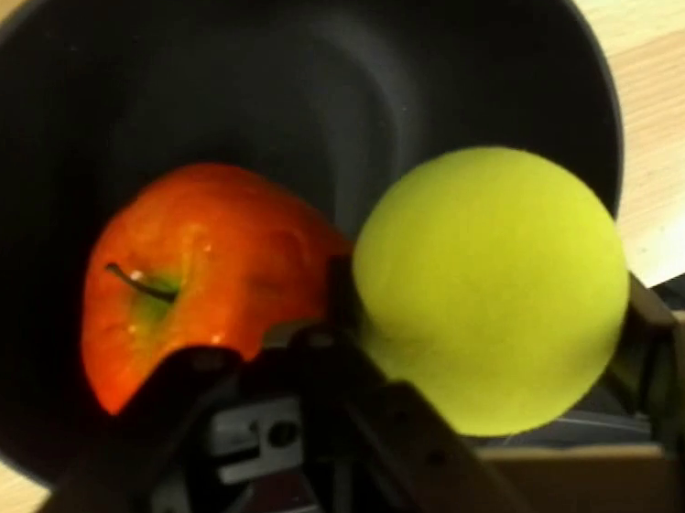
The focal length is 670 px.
Prompt: How far does the red apple @ (208, 268) lie from the point of view of this shot?
Options: 0.476 m | 0.269 m | 0.152 m
Response: 0.152 m

Prompt: Estimate depth: the point at (396, 467).
Options: 0.054 m | 0.080 m
Response: 0.080 m

Prompt: Which is at a greater distance from the camera, the point at (312, 163) or the point at (101, 283)?
Options: the point at (312, 163) | the point at (101, 283)
Response: the point at (312, 163)

Prompt: In this picture, how far from the camera is the point at (642, 178)?
Options: 0.358 m | 0.247 m | 0.519 m | 0.753 m
Response: 0.247 m

Prompt: For this photo, is the point at (615, 343) or the point at (579, 494) closer to the camera?
Options: the point at (579, 494) | the point at (615, 343)
Response: the point at (579, 494)

Prompt: Measure how far the point at (101, 283) and the red apple @ (208, 268) are from each other.
Response: 0.031 m.

Prompt: What's the distance to the point at (411, 229) from the camera position?
Options: 0.138 m | 0.072 m
Response: 0.138 m

Prompt: Report the point-to-point distance between the point at (312, 163) and the point at (642, 178).
Options: 0.128 m | 0.060 m | 0.570 m | 0.270 m
Response: 0.128 m

